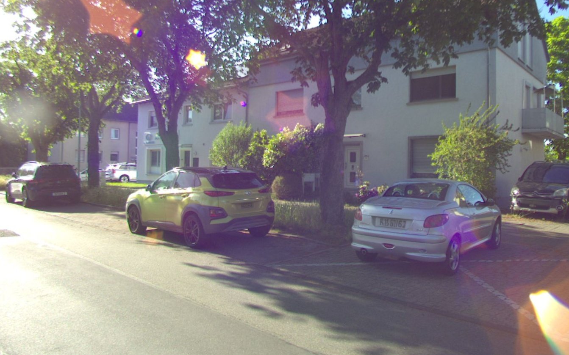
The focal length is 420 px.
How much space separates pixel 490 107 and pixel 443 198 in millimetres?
10583

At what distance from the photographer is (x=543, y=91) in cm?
1957

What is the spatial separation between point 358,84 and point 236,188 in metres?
3.74

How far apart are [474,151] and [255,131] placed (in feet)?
43.2

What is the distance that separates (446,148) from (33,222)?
1429 centimetres

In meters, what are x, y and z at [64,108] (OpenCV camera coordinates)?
(-12.47, -3.86, 25.03)

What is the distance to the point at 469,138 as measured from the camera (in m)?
14.1

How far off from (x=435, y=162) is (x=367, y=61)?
8796 millimetres

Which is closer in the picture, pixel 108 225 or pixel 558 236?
pixel 558 236

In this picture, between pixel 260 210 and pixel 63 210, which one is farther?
pixel 63 210

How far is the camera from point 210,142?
2711 centimetres

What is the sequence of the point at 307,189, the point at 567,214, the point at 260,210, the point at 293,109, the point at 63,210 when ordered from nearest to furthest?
the point at 260,210 → the point at 567,214 → the point at 63,210 → the point at 307,189 → the point at 293,109

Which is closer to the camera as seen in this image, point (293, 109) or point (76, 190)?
point (76, 190)

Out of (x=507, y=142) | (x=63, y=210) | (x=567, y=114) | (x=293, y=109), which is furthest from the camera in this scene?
(x=567, y=114)

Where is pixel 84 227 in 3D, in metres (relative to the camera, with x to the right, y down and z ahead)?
(-5.18, 1.23, 11.57)

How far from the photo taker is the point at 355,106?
10.1 m

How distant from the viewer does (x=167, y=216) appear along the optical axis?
9106 millimetres

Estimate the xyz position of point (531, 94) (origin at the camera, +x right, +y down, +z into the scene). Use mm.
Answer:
(11841, -3820, 19172)

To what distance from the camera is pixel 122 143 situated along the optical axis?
54.2m

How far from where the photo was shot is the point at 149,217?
9773 millimetres

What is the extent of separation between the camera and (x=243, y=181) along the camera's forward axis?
8.80 m

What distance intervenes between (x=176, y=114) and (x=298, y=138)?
633cm

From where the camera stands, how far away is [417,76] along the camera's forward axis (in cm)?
1750
